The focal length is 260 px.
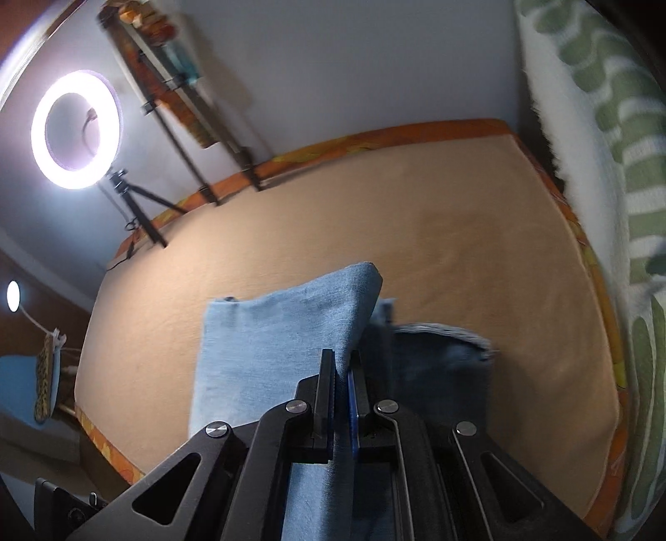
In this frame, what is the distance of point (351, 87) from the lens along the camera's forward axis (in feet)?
1.094

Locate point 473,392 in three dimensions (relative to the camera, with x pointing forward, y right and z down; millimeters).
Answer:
(157, 102, 77)

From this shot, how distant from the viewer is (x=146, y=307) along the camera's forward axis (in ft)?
1.310

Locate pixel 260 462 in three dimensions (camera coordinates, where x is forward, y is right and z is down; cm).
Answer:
(5.2, -1.9, 4.5)

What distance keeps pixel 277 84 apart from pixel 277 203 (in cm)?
21.9

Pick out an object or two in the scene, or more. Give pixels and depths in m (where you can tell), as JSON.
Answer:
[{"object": "bed", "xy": [437, 232], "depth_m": 0.258}, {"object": "lit ring light", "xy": [76, 130]}]

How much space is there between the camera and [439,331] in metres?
0.176

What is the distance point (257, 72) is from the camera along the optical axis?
303 millimetres

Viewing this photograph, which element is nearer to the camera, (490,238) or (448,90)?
(490,238)

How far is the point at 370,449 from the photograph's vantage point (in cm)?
6.5

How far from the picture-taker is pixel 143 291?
0.429 metres

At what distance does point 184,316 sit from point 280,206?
0.732 feet

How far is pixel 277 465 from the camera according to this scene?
5.2 centimetres

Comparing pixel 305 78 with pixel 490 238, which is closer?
pixel 490 238

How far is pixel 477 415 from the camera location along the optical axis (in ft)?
0.495

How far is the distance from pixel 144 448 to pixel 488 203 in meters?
0.589

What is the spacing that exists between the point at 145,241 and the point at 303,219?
496mm
